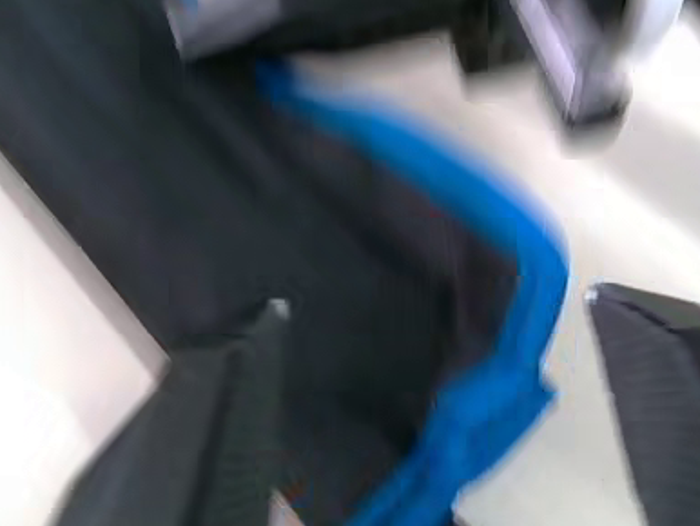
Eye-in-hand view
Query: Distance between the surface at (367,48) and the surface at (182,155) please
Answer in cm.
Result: It's about 5.4 cm.
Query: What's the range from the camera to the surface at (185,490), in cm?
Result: Its depth is about 6.3 cm.
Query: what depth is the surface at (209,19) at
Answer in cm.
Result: Somewhere near 17.6 cm.
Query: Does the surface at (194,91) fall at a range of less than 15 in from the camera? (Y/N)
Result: Y
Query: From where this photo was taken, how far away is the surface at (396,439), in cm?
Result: About 13.2 cm.
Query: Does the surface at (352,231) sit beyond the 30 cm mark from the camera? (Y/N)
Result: N
